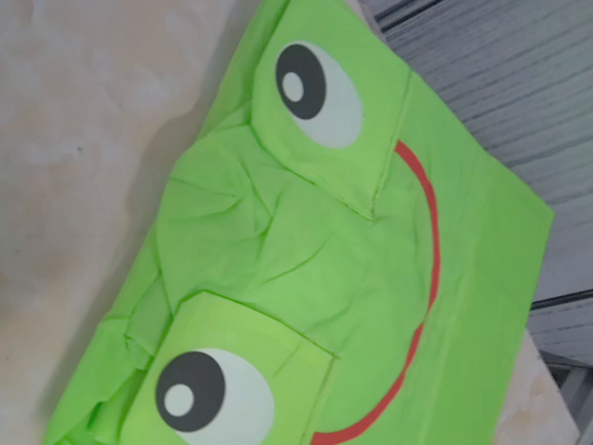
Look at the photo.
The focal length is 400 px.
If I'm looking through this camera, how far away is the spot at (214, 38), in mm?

191

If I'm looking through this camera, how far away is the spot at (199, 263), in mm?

159

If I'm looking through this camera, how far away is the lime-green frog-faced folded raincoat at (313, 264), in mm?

189

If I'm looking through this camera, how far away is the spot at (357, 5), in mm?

259

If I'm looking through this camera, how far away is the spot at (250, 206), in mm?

174

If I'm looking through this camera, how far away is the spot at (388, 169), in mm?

224

